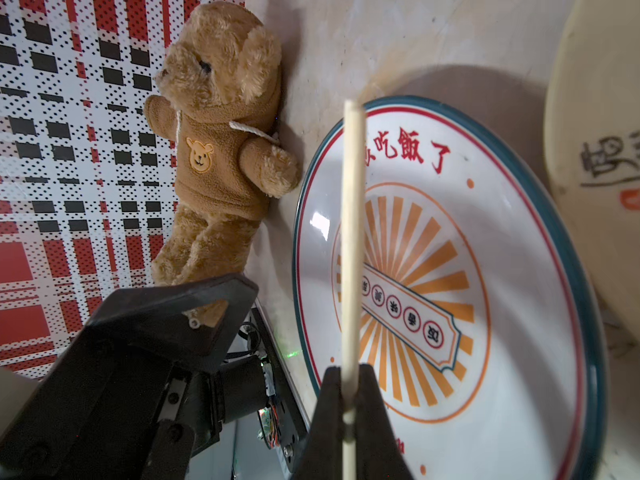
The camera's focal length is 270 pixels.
distance camera to the spot at [113, 22]: 39.9 centimeters.
closest between the spot at [183, 210] and the spot at [294, 135]: The spot at [294, 135].
deeper of the spot at [269, 387] and the spot at [599, 441]: The spot at [269, 387].
nearer the camera, the spot at [625, 25] or the spot at [207, 198]: The spot at [625, 25].
estimated 3D distance, the spot at [269, 387] to the spot at [207, 198]: 23.3 centimeters.
